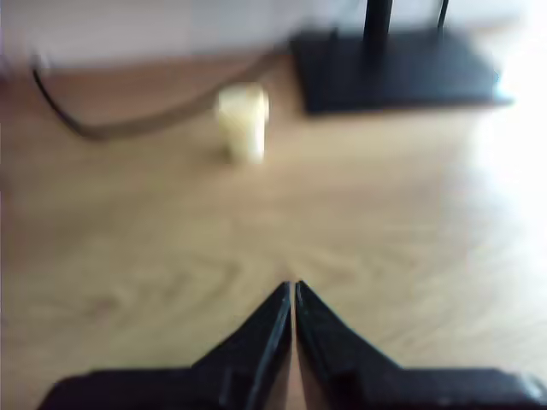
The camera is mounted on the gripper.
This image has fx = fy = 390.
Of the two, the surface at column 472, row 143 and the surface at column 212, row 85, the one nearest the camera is the surface at column 472, row 143.
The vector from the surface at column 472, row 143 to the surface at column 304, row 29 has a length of 247 mm.
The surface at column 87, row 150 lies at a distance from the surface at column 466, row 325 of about 284 mm.
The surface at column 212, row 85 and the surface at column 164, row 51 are 93 mm apart.
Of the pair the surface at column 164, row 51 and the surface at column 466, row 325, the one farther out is the surface at column 164, row 51.
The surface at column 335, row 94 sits 341 mm from the camera.
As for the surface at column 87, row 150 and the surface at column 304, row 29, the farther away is the surface at column 304, row 29.
